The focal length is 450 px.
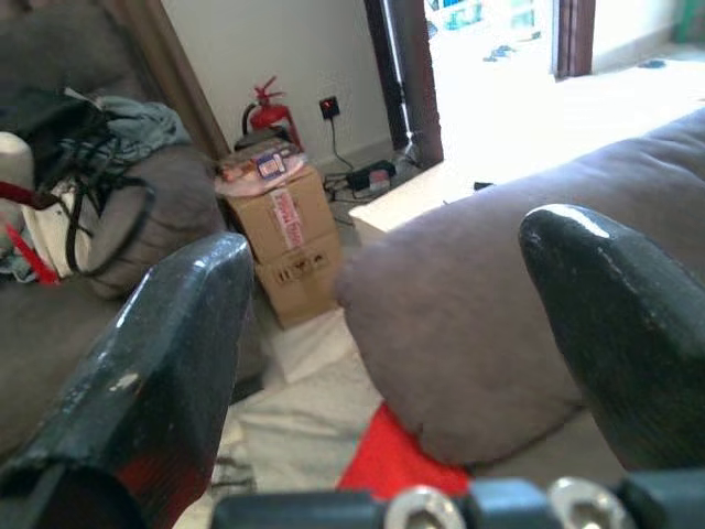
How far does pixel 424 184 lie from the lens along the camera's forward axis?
1.059m

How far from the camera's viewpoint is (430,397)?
0.417 m

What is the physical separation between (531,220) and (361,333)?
0.389 m

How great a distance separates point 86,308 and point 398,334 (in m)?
0.708

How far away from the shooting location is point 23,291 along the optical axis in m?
0.937

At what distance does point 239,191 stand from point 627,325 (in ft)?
3.580

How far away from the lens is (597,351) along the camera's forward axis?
0.249ft

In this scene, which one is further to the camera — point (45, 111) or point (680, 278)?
point (45, 111)

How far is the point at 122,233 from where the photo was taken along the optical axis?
0.806 m

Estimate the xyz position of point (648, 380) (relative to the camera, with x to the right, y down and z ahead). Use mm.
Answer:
(44, 18, 64)

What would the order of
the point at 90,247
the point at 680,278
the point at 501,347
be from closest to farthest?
1. the point at 680,278
2. the point at 501,347
3. the point at 90,247

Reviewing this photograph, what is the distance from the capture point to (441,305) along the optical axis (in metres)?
0.439

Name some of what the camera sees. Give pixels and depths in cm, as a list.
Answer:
- pillow (402, 470): 44.0 cm

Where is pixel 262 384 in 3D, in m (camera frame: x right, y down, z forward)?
(-0.218, 0.324, 1.127)

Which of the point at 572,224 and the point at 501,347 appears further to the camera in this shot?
the point at 501,347

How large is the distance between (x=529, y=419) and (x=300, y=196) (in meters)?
0.814

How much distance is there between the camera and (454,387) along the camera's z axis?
412 mm

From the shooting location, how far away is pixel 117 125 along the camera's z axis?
1.042 metres
